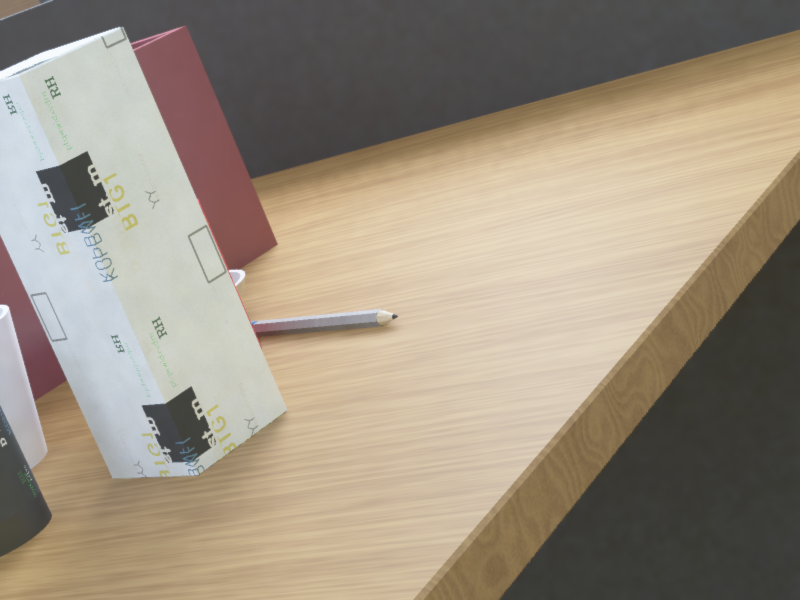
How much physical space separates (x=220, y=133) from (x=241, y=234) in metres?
0.07

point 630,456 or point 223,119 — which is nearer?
point 223,119

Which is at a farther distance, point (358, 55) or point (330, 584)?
point (358, 55)

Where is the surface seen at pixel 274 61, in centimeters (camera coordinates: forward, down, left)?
(155.0, -20.6, 10.9)

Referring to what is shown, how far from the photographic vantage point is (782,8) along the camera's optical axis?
1.31 m

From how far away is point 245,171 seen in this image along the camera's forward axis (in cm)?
128.5

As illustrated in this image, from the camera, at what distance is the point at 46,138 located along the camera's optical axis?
0.82m

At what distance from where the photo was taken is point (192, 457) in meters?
0.86

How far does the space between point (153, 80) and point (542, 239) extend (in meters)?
0.34

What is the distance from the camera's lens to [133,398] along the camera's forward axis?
86.7 centimetres

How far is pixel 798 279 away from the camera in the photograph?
4.586 ft

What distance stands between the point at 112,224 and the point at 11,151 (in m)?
0.06

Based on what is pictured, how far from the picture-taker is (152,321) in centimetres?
85.1

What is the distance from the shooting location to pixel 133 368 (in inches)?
33.68

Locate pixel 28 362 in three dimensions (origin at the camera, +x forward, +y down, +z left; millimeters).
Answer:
(1133, 40, 235)

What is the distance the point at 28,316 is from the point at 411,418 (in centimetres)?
39.8

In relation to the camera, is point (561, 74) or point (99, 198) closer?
point (99, 198)
